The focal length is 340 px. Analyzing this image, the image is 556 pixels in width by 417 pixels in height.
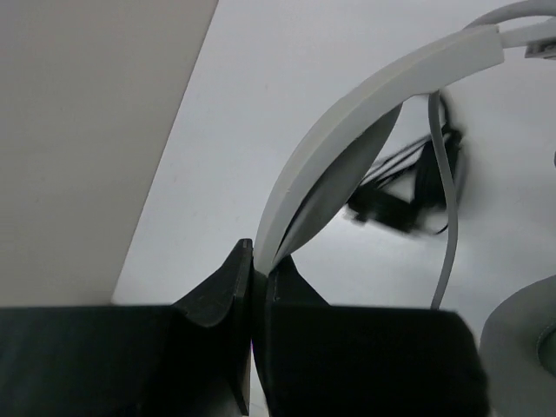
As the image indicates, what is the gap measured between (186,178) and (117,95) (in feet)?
0.49

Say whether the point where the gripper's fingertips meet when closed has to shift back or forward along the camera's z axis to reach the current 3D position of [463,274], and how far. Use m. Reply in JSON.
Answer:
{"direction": "forward", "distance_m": 0.186}

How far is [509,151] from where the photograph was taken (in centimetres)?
33.0

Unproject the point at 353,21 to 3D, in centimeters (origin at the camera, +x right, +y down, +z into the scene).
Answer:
(9.6, -24.2, 43.1)

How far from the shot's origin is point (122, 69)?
18.49 inches

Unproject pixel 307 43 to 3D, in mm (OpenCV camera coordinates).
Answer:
(40, -227, 460)

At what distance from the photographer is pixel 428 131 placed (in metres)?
0.37

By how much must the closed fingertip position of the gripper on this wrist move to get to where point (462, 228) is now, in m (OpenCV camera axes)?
(0.192, 0.000, 0.192)

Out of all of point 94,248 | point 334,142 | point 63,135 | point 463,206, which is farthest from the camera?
point 94,248

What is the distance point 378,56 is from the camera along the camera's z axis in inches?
16.09

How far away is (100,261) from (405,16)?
553 mm

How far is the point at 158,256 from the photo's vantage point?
542 millimetres

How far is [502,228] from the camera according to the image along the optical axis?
324mm

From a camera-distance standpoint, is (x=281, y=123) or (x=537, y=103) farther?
(x=281, y=123)

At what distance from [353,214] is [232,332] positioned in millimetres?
343

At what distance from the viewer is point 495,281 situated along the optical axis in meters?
0.32

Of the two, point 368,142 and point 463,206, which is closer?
point 368,142

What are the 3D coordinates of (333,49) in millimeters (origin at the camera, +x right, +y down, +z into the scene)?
(71, -209, 439)

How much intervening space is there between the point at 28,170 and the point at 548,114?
57.6 centimetres

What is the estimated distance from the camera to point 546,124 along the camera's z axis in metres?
0.32

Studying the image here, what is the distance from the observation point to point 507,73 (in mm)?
340

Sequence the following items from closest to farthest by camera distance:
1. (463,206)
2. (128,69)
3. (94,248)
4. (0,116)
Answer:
(463,206) → (0,116) → (128,69) → (94,248)

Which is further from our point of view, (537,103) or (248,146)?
(248,146)

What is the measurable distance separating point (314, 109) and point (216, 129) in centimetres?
16.1

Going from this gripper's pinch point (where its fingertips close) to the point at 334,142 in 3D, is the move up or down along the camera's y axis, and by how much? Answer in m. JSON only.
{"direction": "up", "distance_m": 0.034}

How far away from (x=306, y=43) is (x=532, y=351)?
430mm

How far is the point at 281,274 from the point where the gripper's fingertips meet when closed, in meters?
0.05
